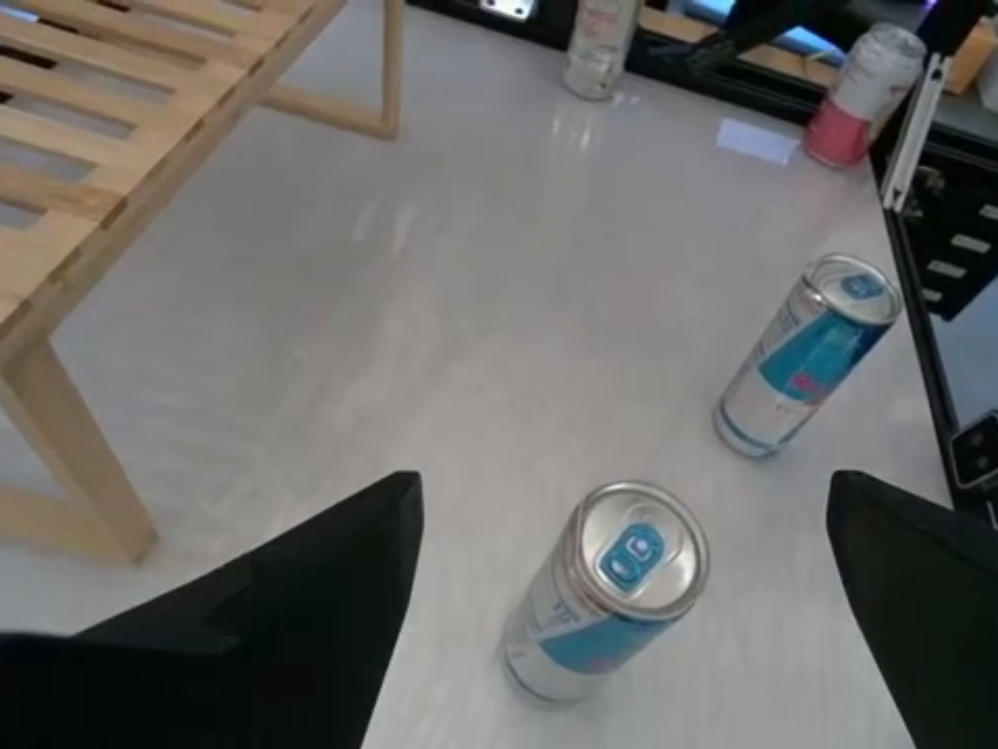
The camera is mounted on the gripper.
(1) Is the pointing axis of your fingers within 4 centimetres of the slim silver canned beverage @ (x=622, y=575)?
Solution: no
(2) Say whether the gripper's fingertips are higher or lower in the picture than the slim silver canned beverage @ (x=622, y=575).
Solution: higher
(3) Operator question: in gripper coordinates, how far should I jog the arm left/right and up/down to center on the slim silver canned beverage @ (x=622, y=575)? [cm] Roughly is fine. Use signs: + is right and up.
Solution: (1, -8)
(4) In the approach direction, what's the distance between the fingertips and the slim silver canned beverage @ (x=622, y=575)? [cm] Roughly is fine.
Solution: 9
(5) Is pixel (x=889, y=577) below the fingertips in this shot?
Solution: yes
